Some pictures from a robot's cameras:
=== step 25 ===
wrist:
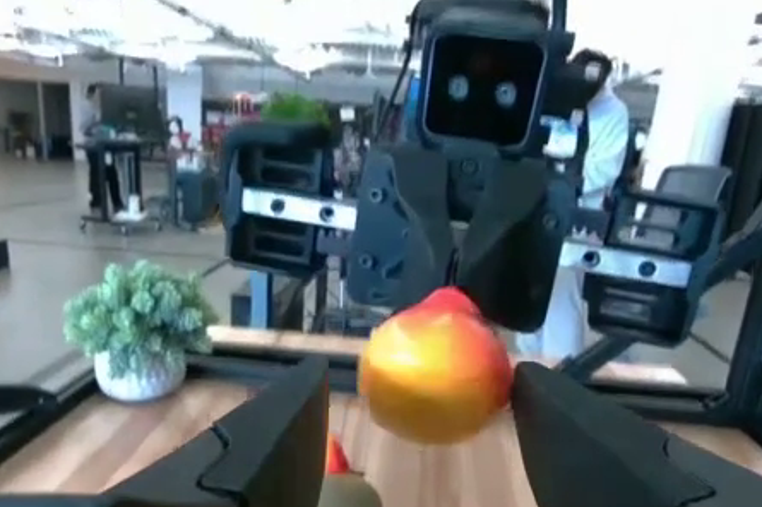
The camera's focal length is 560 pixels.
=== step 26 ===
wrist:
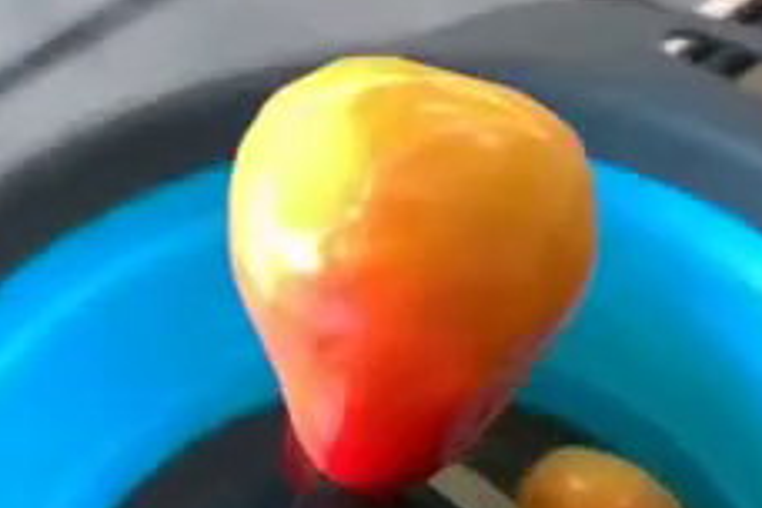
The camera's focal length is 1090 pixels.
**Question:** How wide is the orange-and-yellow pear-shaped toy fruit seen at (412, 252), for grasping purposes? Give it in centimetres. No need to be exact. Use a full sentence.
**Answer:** The orange-and-yellow pear-shaped toy fruit seen at (412, 252) measures 3 cm across.

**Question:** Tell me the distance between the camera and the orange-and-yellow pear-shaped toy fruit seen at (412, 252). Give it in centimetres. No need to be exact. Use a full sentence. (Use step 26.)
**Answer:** In camera coordinates, the orange-and-yellow pear-shaped toy fruit seen at (412, 252) has a depth of 9 cm.

